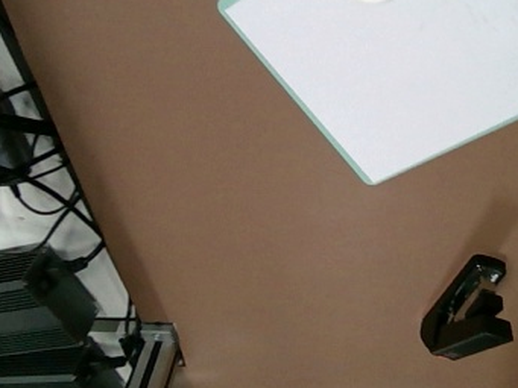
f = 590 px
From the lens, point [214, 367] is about 0.818 m away.
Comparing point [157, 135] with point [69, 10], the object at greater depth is point [157, 135].
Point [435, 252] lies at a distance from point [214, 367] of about 0.366 m.
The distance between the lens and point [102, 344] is 0.830 m.
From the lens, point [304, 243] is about 0.621 m away.
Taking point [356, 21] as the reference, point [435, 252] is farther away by 0.161 m.
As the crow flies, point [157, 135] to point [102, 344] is 0.390 m.
